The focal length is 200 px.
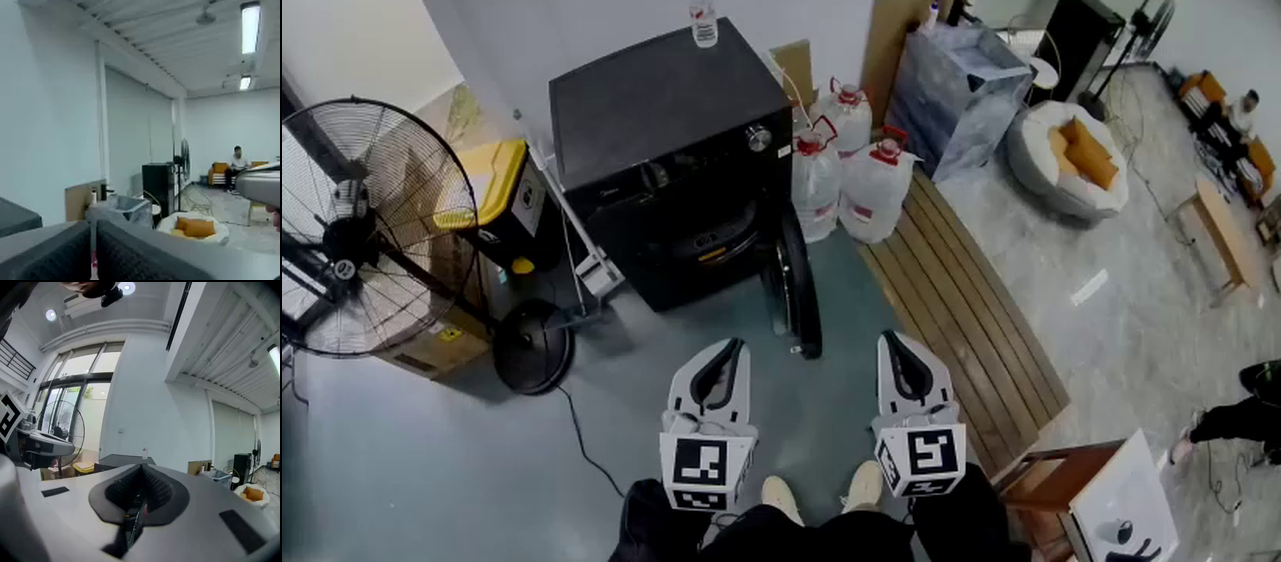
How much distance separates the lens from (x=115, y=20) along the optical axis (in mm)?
2357

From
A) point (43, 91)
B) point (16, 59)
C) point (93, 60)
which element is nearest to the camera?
point (16, 59)

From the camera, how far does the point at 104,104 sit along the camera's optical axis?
8.013 ft

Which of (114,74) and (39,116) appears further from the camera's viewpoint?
(114,74)

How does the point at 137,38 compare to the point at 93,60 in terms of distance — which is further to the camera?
the point at 137,38

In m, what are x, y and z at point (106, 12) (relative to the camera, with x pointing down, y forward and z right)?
(-1.615, 2.171, -0.364)

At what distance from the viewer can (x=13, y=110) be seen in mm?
1333

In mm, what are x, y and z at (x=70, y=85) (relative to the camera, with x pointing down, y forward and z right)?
(-588, 1956, -725)

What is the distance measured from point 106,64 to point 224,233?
2.782 metres

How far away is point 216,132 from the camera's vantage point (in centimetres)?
563.0

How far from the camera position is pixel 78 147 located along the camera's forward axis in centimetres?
202.0

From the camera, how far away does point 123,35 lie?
9.100 ft

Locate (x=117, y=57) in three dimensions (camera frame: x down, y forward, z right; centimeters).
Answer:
(-130.4, 295.9, -31.6)

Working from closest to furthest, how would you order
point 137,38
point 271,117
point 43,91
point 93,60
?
point 43,91
point 93,60
point 137,38
point 271,117

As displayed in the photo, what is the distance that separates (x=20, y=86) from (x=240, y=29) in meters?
3.062

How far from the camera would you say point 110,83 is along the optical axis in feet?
9.381

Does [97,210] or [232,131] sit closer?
[97,210]

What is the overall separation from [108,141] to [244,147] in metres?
4.254

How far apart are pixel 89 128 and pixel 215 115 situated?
14.571ft

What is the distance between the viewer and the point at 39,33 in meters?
1.569

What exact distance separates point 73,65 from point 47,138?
906 millimetres

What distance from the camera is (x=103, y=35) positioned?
2374 mm

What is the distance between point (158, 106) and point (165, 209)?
8.062ft
